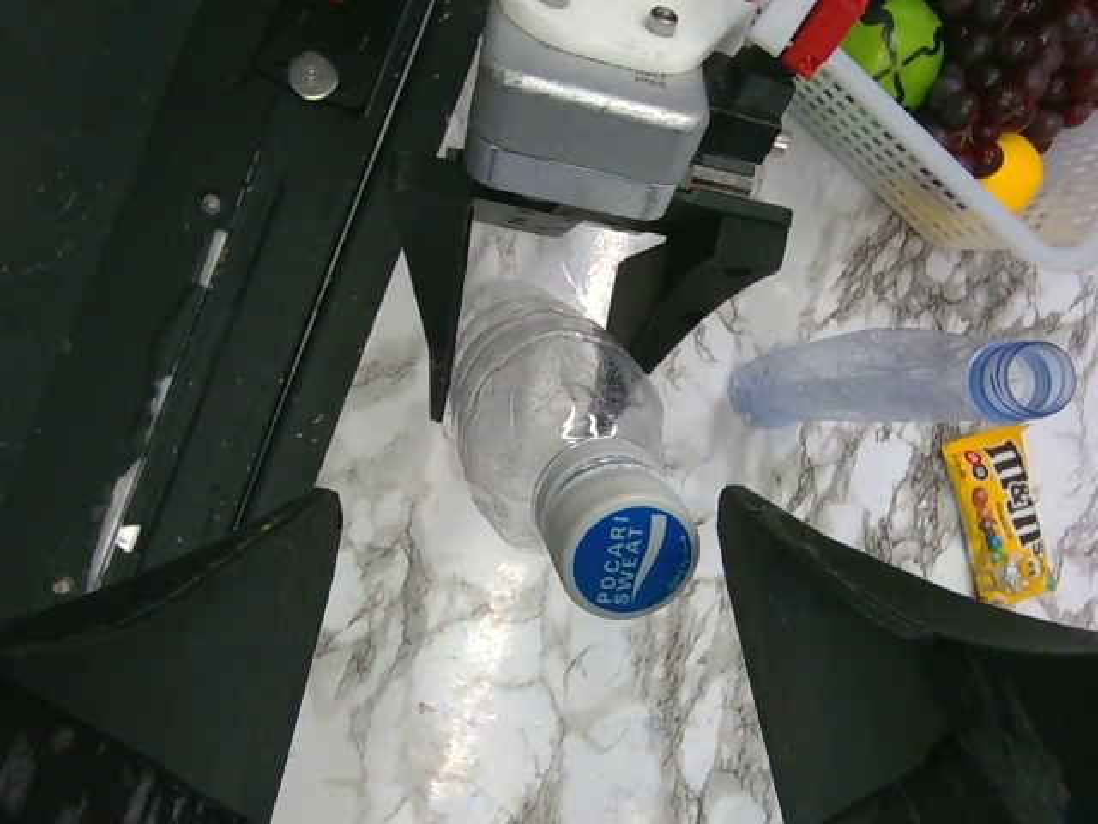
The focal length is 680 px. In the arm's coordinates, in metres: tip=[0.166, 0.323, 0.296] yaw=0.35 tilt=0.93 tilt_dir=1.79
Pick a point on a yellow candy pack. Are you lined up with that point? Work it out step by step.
Yellow candy pack: at (999, 510)
Going straight down, the gripper lands at: (523, 503)
Gap right in the image ≈ 0.364 m
Gap up in the image ≈ -0.034 m
Image right, in the arm's axes = (cos(yaw), sin(yaw)) = (cos(0.35), sin(0.35)) = (0.939, 0.343)
Image up, in the arm's axes = (-sin(yaw), cos(yaw)) = (-0.343, 0.939)
Move = gap right × image right + gap up × image up = 0.364 × (0.939, 0.343) + (-0.034) × (-0.343, 0.939) = (0.353, 0.093) m
Goal = tip + move = (0.166, 0.323) + (0.353, 0.093) = (0.519, 0.416) m
Distance to move = √(0.353² + 0.093²) = 0.365 m
Lined up (within 0.02 m)? 0.365 ≥ 0.02, so no
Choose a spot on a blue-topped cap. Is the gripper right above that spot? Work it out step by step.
Blue-topped cap: at (628, 557)
Going straight down, the gripper lands at: (523, 503)
Gap right in the image ≈ 0.018 m
Gap up in the image ≈ -0.010 m
Image right, in the arm's axes = (cos(yaw), sin(yaw)) = (cos(0.35), sin(0.35)) = (0.939, 0.343)
Image up, in the arm's axes = (-sin(yaw), cos(yaw)) = (-0.343, 0.939)
Move = gap right × image right + gap up × image up = 0.018 × (0.939, 0.343) + (-0.010) × (-0.343, 0.939) = (0.020, -0.003) m
Goal = tip + move = (0.166, 0.323) + (0.020, -0.003) = (0.186, 0.320) m
Distance to move = √(0.020² + (-0.003)²) = 0.02022 m
Lined up (within 0.02 m)? 0.02022 ≥ 0.02, so no
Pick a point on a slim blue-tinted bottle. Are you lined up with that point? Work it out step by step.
Slim blue-tinted bottle: at (892, 378)
Going straight down, the gripper lands at: (523, 503)
Gap right in the image ≈ 0.187 m
Gap up in the image ≈ 0.042 m
Image right, in the arm's axes = (cos(yaw), sin(yaw)) = (cos(0.35), sin(0.35)) = (0.939, 0.343)
Image up, in the arm's axes = (-sin(yaw), cos(yaw)) = (-0.343, 0.939)
Move = gap right × image right + gap up × image up = 0.187 × (0.939, 0.343) + 0.042 × (-0.343, 0.939) = (0.161, 0.104) m
Goal = tip + move = (0.166, 0.323) + (0.161, 0.104) = (0.327, 0.427) m
Distance to move = √(0.161² + 0.104²) = 0.192 m
Lined up (within 0.02 m)? 0.192 ≥ 0.02, so no
